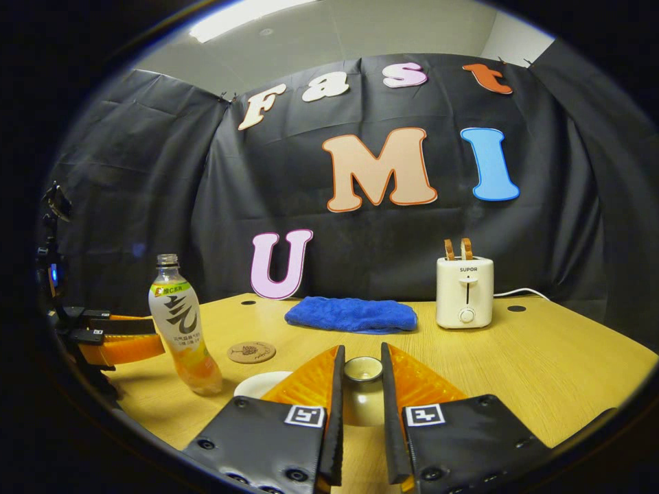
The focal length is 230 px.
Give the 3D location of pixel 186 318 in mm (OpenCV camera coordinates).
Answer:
(-161, 84, 193)

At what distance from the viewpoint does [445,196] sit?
2.089 ft

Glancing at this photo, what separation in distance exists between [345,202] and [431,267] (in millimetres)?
400

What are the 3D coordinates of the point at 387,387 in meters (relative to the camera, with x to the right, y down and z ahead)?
(0.024, 0.076, 0.082)

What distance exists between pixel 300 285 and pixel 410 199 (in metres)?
0.566

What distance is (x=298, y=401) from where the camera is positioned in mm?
73

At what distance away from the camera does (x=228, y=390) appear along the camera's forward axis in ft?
0.748

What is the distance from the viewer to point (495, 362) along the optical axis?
221mm

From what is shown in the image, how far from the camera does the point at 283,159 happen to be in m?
0.928

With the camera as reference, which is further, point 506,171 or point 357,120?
point 357,120

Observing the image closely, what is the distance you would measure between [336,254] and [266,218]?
0.376 m

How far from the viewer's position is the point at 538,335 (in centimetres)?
24.6

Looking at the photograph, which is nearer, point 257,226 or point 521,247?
point 521,247

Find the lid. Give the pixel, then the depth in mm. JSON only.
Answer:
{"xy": [362, 384], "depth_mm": 102}

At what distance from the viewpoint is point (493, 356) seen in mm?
242

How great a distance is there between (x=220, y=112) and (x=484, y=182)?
1.673 m

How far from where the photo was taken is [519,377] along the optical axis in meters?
0.160

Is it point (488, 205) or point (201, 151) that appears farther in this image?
point (201, 151)
